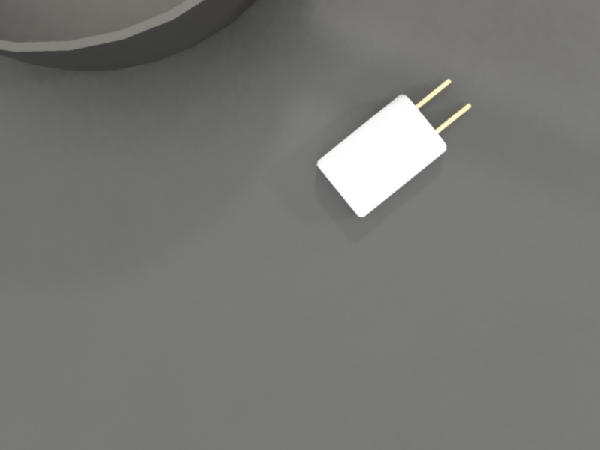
**The charger at (x=384, y=153) vs the spot at pixel (x=150, y=31), which is nearer the lens? Answer in JSON.**
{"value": "spot at pixel (x=150, y=31)"}

**How far is the spot at pixel (x=542, y=199) from where the picture was taken? Give it in inches. Answer in JSON.**
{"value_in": 22.2}

**In this image, is the spot at pixel (x=264, y=1) over 30 in away from the camera? Answer in JSON.**
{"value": false}

**Depth of the spot at pixel (x=520, y=170) from the viewer? Give it in inches. Answer in JSON.**
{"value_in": 22.2}

**What is the direct line distance between the spot at pixel (x=248, y=316) and the charger at (x=384, y=153)? Give it in inches. Answer in JSON.**
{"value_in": 3.5}

